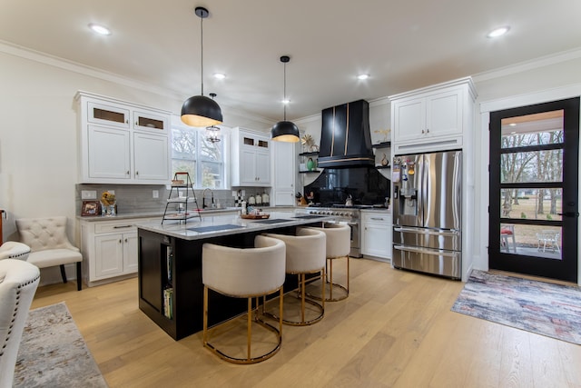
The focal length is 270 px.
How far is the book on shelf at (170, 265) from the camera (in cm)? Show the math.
Opposite edges: (169, 245), (169, 283)
True size ≈ 32.1 cm
Size in the image = 283 - 245 = 38 px
Depth = focal length * true size / size in the image = 270 * 32.1 / 38 = 228.1 cm
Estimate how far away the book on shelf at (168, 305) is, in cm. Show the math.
Opposite edges: (168, 288), (168, 318)
True size ≈ 25.3 cm
Size in the image = 318 - 288 = 30 px
Depth = focal length * true size / size in the image = 270 * 25.3 / 30 = 227.7 cm
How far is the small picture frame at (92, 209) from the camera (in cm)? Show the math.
Opposite edges: (81, 208), (101, 208)
True size ≈ 26.8 cm
Size in the image = 101 - 81 = 20 px
Depth = focal length * true size / size in the image = 270 * 26.8 / 20 = 361.8 cm
